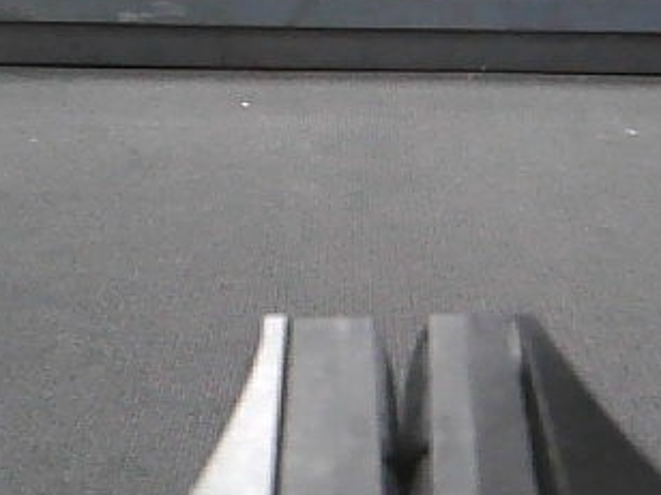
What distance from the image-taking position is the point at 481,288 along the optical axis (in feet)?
1.79

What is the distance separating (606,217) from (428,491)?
56.4 cm

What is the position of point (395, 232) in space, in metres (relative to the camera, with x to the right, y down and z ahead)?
(0.037, -0.009, 0.613)

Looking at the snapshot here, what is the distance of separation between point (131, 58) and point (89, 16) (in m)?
0.05

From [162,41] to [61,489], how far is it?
1.972ft

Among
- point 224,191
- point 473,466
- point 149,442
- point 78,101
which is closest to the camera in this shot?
point 473,466

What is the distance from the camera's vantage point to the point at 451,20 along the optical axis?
91.0cm

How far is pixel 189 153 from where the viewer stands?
0.74 metres

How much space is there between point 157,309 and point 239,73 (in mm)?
444

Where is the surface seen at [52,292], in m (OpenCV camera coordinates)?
(-0.136, 0.021, 0.544)

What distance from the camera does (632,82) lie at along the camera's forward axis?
2.961ft

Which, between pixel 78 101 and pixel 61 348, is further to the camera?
pixel 78 101

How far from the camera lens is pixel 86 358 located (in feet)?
1.59

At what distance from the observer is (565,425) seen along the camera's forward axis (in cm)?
9.8

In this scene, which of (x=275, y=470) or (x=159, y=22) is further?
(x=159, y=22)

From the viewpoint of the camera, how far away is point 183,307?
52.9 centimetres

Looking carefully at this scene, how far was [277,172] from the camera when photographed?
2.313ft

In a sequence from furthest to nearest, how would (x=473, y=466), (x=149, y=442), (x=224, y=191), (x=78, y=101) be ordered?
(x=78, y=101) → (x=224, y=191) → (x=149, y=442) → (x=473, y=466)

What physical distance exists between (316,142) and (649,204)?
0.24 metres

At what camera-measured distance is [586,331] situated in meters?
0.51

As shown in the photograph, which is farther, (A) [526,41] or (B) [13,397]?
(A) [526,41]

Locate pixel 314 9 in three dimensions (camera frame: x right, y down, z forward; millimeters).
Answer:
(-15, -207, 912)

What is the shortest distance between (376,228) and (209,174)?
0.453 feet
